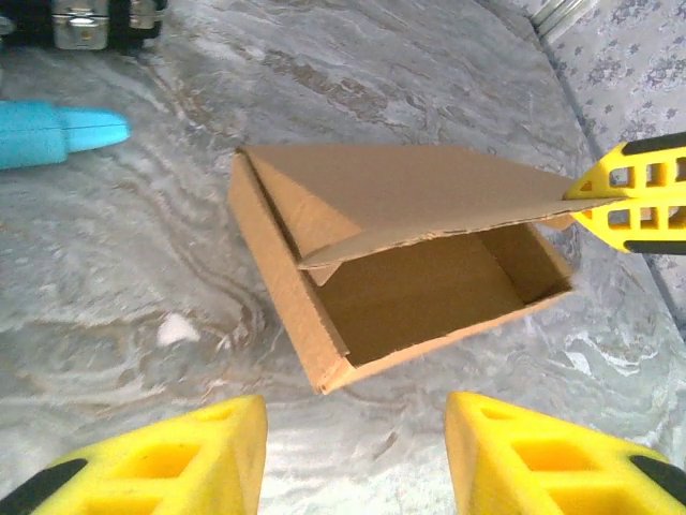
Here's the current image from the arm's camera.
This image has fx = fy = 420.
- With x increasing rightward, is the step dx from the image centre to the blue pen at pixel (x=41, y=133) positive?
- No
- Should the camera pan left to bring the blue pen at pixel (x=41, y=133) to the centre of the shot?
- Yes
